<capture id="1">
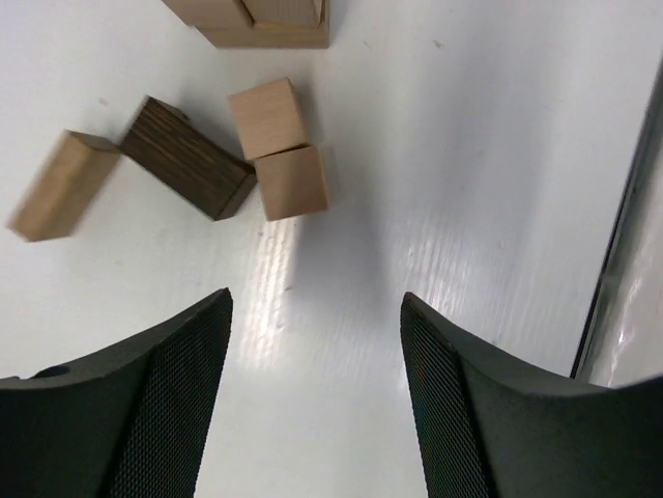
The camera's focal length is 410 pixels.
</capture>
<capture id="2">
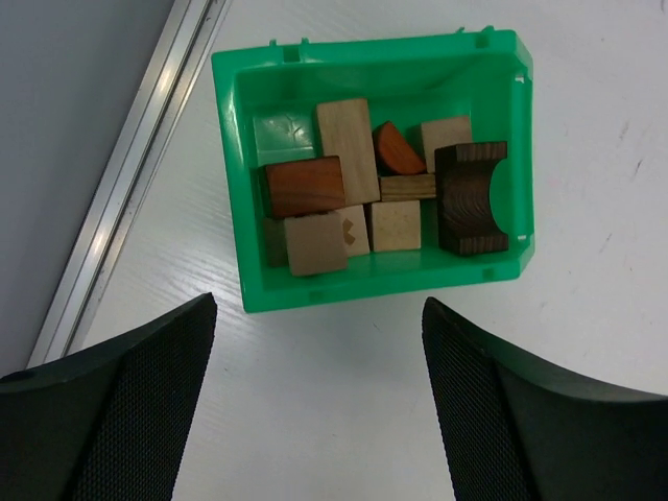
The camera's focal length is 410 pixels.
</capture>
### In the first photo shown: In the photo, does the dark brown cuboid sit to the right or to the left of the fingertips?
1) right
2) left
2)

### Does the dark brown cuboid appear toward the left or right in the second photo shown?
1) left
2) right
2)

